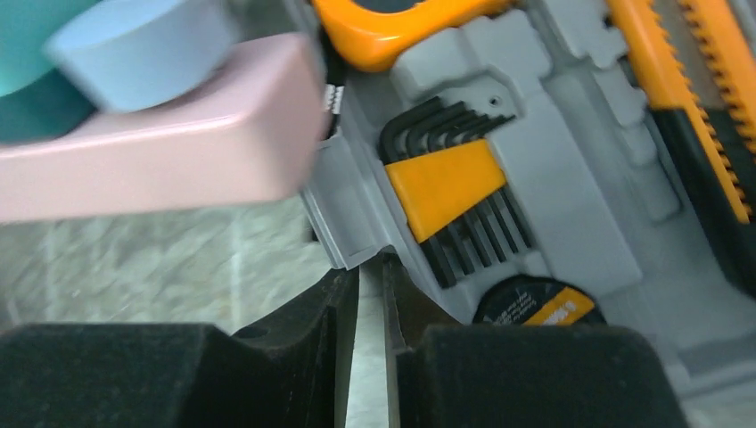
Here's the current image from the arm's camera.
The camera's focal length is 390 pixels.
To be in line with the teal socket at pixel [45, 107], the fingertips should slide 7.2 cm left.
